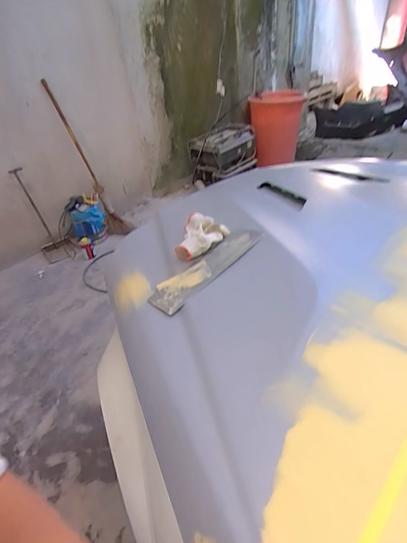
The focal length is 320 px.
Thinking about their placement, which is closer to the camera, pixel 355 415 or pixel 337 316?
pixel 355 415

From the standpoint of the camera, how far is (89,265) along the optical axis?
216.8 cm

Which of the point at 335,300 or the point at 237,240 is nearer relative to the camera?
the point at 335,300

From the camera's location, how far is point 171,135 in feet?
7.84

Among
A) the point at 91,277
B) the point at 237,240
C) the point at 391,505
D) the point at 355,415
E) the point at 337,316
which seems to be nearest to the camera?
the point at 391,505

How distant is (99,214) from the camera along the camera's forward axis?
2222 mm

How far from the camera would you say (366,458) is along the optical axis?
40.7cm

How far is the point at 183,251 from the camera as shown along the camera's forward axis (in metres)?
0.80

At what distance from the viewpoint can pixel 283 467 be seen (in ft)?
1.38

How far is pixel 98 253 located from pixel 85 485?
1408 mm

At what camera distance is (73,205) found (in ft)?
7.23

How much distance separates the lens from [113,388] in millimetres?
837

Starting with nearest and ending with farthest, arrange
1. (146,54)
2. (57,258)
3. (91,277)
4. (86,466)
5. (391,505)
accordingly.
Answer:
(391,505), (86,466), (146,54), (91,277), (57,258)

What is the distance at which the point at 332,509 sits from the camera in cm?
37.8

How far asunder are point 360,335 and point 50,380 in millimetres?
1539

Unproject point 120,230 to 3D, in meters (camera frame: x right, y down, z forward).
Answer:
(-0.597, -0.299, 2.325)

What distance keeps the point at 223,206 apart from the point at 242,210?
0.242ft

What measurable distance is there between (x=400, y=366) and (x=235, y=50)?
268.0cm

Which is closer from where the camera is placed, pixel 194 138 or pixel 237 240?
pixel 237 240

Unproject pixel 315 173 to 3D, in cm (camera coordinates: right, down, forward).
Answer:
(42.6, -37.6, 123.2)

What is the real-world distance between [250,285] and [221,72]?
2.23 m

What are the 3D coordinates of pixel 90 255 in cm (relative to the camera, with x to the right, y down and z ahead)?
(-77.7, -10.8, 221.7)

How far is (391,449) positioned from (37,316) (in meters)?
1.96
